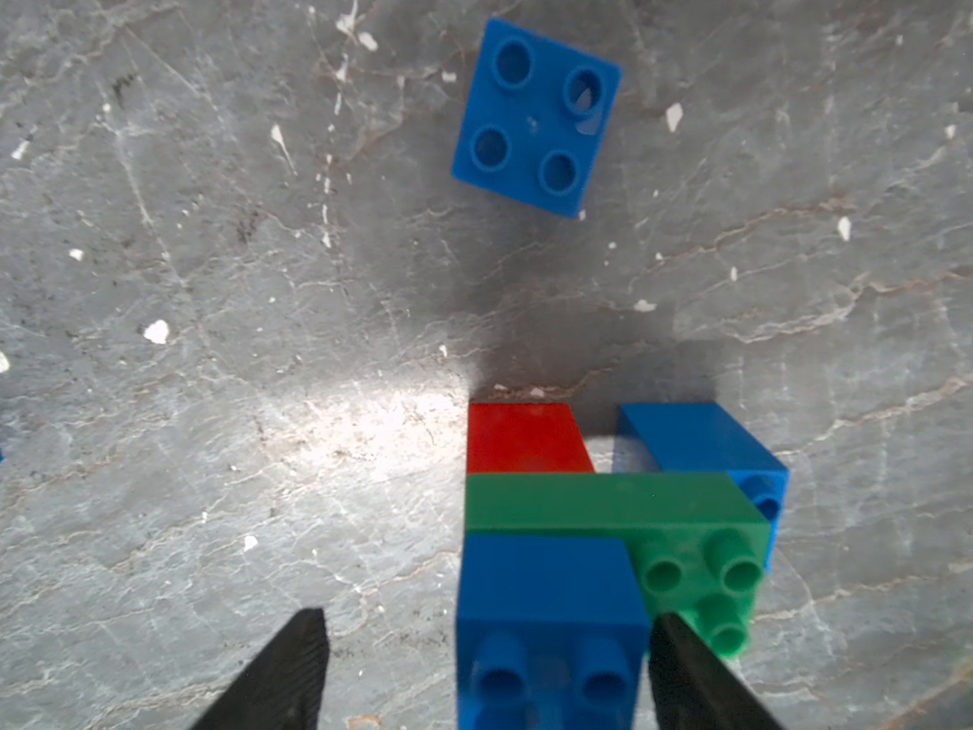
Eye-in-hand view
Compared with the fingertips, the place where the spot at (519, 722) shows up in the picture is lower.
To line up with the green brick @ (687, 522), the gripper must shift right.
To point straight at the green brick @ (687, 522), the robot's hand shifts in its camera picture up.
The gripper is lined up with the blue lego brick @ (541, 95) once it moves 0.9 cm to the right and 9.0 cm up.
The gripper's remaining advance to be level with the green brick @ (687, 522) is 0.9 cm.
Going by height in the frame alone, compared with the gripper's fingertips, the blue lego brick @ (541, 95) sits higher.
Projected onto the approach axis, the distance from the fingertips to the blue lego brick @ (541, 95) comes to 5.6 cm.
